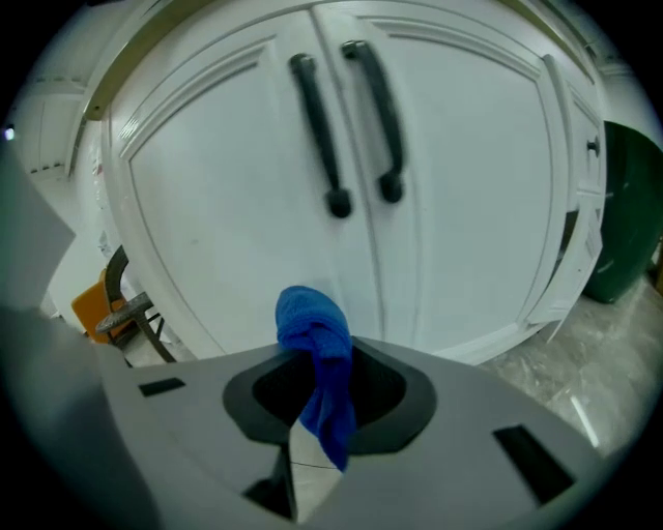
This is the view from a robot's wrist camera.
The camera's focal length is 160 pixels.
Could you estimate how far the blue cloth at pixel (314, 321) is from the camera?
roughly 8.6 centimeters
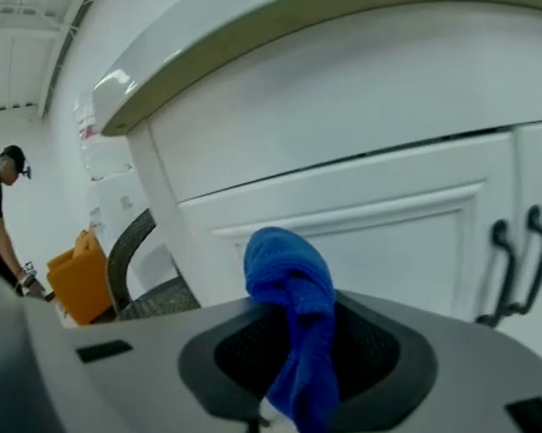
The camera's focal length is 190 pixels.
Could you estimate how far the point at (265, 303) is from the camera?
roughly 8.7 centimeters
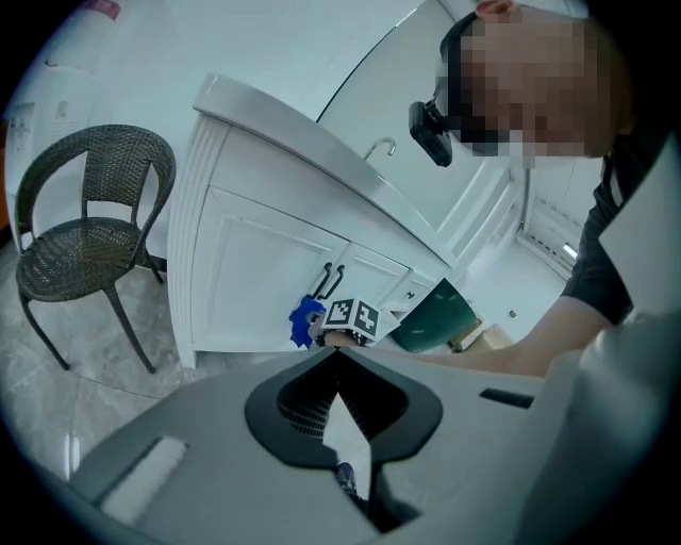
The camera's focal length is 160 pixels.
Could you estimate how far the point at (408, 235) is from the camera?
roughly 44.1 centimeters
